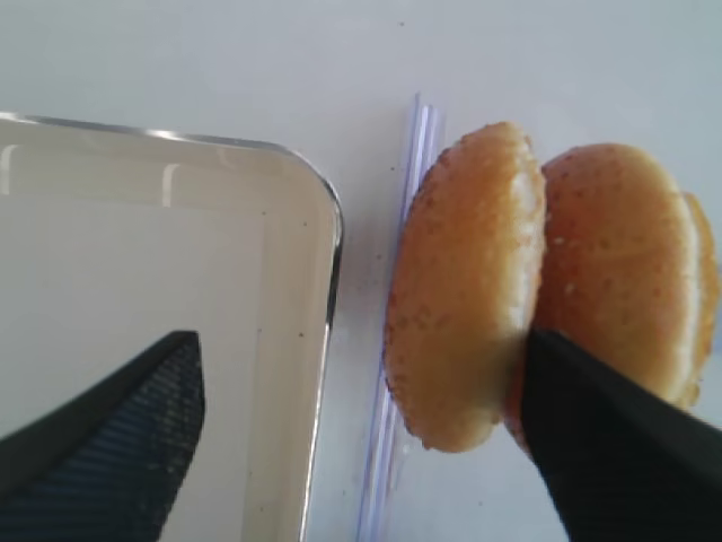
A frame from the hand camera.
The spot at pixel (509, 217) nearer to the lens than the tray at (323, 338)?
Yes
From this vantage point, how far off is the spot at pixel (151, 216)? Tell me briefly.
The camera is 21 cm from the spot at pixel (151, 216).
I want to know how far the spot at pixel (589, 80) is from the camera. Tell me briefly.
That's 20 cm.
